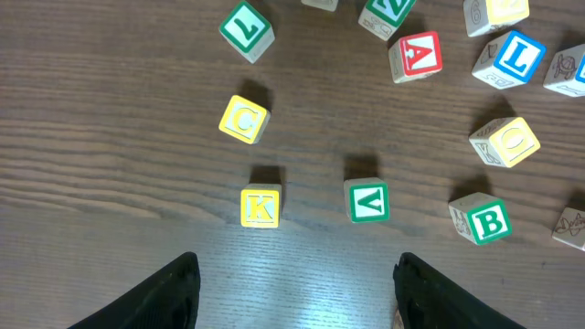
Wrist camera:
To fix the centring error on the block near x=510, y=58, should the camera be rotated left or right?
right
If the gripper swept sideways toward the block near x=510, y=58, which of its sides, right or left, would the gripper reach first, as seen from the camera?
left
